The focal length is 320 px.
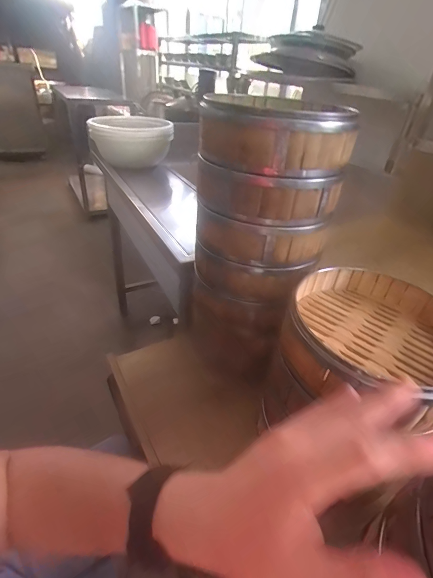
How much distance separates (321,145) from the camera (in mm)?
362

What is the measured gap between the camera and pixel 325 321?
1.344 ft

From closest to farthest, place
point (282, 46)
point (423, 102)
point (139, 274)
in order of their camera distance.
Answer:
point (423, 102) < point (282, 46) < point (139, 274)

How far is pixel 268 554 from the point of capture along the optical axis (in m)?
0.184

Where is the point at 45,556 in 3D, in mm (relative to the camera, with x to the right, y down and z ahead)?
(-146, 229, 270)

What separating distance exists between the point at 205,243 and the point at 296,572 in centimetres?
40.3

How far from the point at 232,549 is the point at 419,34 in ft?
7.172

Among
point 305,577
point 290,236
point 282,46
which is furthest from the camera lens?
point 282,46

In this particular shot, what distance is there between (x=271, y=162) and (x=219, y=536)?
35.4 centimetres

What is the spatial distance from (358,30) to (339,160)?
1.723m

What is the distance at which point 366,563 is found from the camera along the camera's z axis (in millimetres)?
169

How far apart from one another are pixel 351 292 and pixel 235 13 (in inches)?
98.97

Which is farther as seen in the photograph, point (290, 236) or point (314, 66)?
point (314, 66)

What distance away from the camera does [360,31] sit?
157.8 centimetres

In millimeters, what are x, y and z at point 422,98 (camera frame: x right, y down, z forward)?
(582, -538, 894)

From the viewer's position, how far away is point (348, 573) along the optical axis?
0.171 metres

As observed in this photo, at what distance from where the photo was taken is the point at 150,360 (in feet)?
2.061

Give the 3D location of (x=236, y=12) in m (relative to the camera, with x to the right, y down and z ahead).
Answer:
(0.133, -1.872, 2.143)

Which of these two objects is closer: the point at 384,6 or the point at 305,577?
the point at 305,577

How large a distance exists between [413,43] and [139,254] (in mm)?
1815

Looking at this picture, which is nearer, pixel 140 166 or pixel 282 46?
pixel 140 166

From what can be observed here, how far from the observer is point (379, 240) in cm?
70.0

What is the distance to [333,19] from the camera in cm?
154.5
